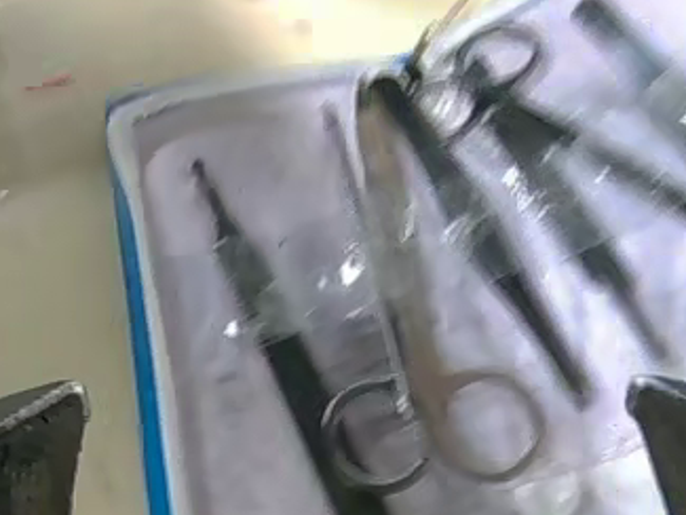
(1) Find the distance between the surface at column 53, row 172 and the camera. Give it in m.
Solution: It's about 0.245 metres away.
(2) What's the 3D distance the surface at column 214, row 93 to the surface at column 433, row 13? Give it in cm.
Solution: It comes to 7.5 centimetres.
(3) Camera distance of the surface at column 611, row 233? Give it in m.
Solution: 0.207 metres or so.
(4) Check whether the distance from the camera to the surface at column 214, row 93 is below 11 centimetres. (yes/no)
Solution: no
